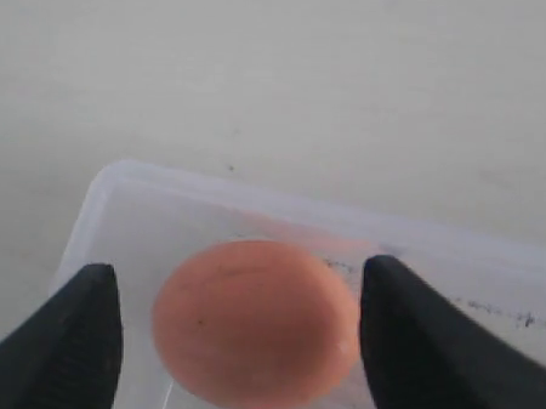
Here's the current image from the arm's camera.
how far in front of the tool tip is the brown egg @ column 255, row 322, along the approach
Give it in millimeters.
Roughly 17 mm ahead of the tips.

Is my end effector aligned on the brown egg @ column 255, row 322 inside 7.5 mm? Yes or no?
No.

